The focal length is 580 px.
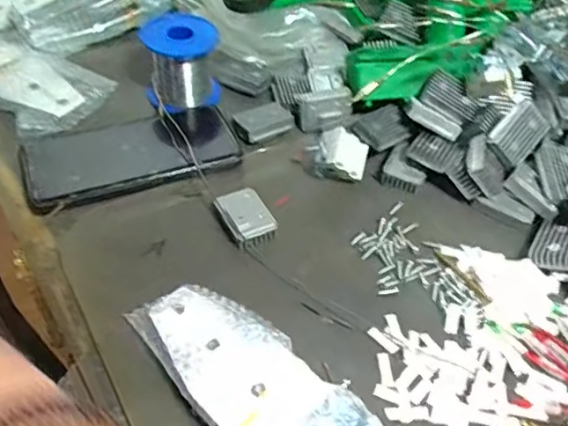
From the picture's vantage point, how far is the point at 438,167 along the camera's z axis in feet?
1.51

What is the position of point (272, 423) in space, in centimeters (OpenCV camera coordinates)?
(-0.6, 11.2, 30.3)

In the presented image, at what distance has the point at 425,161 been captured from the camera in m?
0.46

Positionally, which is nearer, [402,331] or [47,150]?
[402,331]

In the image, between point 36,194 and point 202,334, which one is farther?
point 36,194

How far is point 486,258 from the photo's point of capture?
42.6cm

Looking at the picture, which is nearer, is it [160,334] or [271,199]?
[160,334]

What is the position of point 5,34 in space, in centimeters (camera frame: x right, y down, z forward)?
(-25.0, -16.0, 51.9)

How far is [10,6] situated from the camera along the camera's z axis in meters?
0.54

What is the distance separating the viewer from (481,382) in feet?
1.17

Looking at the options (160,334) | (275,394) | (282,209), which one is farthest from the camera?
(282,209)

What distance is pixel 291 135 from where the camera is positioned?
500 millimetres

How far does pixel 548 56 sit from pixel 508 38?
0.117 feet

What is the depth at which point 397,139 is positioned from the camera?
1.581ft

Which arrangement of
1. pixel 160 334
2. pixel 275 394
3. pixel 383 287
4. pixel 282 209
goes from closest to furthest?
pixel 275 394, pixel 160 334, pixel 383 287, pixel 282 209

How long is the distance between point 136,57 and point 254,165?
0.19 m

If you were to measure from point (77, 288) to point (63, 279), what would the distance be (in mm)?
14

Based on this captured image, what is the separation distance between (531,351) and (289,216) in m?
0.19

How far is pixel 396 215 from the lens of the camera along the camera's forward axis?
0.44m

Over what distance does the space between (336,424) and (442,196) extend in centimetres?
22.4

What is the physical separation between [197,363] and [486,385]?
0.18 metres

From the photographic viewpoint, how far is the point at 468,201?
1.520 feet

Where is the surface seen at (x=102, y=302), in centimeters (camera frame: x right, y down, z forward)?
(-11.9, 5.9, 37.6)
